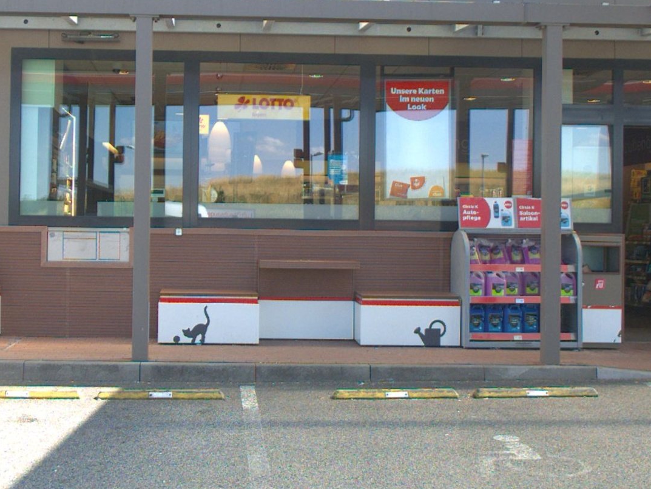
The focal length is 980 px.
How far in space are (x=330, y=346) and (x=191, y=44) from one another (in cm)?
331

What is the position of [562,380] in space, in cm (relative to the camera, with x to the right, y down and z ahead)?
(203, 111, 869)

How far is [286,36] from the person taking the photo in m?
10.2

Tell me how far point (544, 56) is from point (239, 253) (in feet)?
12.4

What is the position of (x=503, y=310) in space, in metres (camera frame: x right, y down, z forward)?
(1.76, 0.62, 9.97)

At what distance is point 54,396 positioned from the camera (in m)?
7.57

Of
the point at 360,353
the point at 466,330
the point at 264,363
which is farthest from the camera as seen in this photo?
the point at 466,330

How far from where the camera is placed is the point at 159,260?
10078 millimetres

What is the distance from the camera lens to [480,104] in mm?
15636

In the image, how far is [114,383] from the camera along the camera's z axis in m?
8.21

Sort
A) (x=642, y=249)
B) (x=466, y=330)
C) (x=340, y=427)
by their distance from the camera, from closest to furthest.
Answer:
1. (x=340, y=427)
2. (x=466, y=330)
3. (x=642, y=249)

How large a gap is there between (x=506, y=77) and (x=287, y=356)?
553 cm

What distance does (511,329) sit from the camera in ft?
32.7

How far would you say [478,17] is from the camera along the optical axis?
29.0ft

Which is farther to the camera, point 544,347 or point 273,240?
point 273,240

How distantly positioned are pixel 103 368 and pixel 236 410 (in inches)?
65.9

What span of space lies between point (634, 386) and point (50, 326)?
5.61 meters

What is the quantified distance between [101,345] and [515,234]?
4359mm

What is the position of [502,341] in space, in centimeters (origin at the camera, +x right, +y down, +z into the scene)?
(172, 91, 985)

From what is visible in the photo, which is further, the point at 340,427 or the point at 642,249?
the point at 642,249

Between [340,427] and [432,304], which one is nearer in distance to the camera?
[340,427]

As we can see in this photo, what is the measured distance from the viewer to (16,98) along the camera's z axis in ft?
32.4

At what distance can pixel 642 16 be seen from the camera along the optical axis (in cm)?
900
